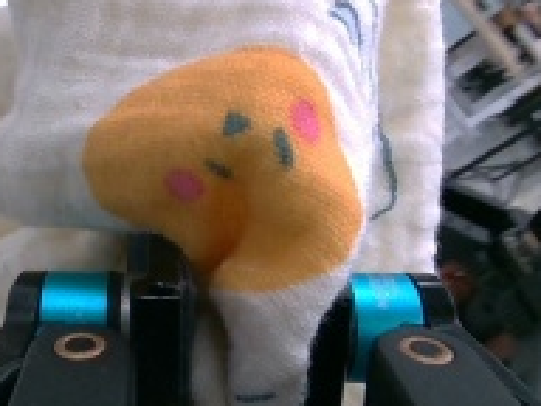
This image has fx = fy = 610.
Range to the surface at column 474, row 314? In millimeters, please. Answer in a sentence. Measured from the camera, the surface at column 474, row 314 is 334 millimeters away.
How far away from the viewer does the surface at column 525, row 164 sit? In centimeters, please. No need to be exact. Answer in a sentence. The distance between the lens and the surface at column 525, row 164 is 470 centimeters.
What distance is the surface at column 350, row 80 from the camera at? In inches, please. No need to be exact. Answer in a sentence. Along the camera's viewing axis, the surface at column 350, row 80 is 3 inches out.
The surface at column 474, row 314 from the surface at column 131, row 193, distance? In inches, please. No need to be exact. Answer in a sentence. The actual distance between the surface at column 474, row 314 and the surface at column 131, row 193 is close to 11 inches.
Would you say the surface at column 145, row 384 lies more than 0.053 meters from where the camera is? yes
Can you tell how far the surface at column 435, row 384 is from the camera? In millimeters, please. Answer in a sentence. Seen from the camera, the surface at column 435, row 384 lies at a depth of 70 millimeters.
